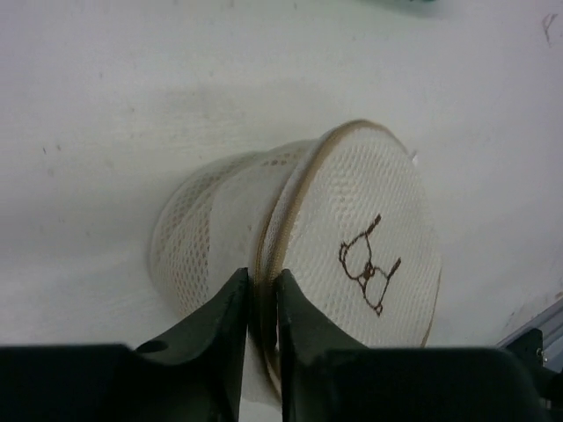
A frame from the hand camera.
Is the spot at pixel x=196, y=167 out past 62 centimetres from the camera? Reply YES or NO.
NO.

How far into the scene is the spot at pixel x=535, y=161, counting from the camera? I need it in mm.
Around 509 millimetres.

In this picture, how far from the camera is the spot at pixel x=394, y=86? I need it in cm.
Around 35 centimetres.

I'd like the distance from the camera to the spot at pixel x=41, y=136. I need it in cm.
Around 21 centimetres.

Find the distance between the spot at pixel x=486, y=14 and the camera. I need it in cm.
Around 42 centimetres.

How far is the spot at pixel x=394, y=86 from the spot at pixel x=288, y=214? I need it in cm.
Around 27 centimetres.

